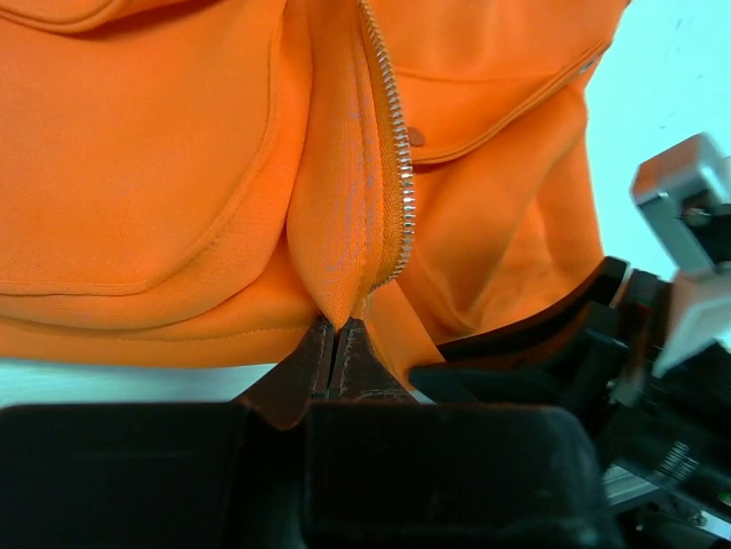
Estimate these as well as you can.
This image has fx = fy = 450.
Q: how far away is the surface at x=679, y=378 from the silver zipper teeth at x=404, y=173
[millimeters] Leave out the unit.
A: 123
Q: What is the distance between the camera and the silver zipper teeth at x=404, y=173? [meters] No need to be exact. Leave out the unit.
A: 0.14
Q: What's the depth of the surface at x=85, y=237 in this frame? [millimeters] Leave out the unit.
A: 173
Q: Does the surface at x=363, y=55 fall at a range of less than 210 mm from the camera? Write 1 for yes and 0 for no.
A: 1
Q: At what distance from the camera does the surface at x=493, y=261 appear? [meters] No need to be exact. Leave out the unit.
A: 0.28
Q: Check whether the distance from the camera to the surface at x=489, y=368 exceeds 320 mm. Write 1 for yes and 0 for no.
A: 0
